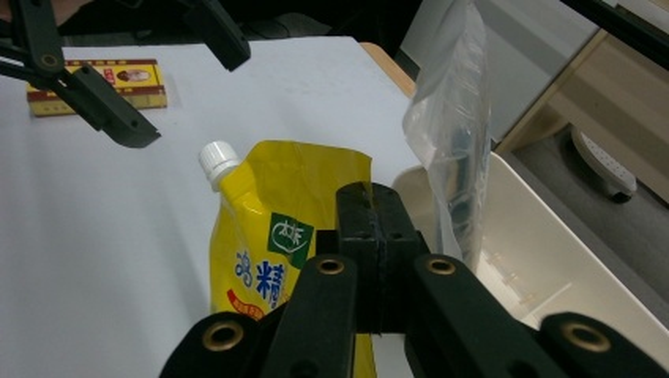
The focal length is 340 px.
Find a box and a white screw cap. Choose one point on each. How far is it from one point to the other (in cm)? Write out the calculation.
Box: pixel (133, 76), depth ≈ 37.3 cm
White screw cap: pixel (220, 161), depth ≈ 17.5 cm
Gap in the image plane ≈ 19.5 cm
Depth gap = 37.3 - 17.5 = 19.8 cm
Straight-line distance = √(gap in the image plane² + depth gap²) = √(19.5² + 19.8²) = 27.8 cm
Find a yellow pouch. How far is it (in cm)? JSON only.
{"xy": [280, 188], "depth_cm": 15.6}
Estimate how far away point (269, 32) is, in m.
1.693
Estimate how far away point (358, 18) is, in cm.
149.2
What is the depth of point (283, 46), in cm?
52.8
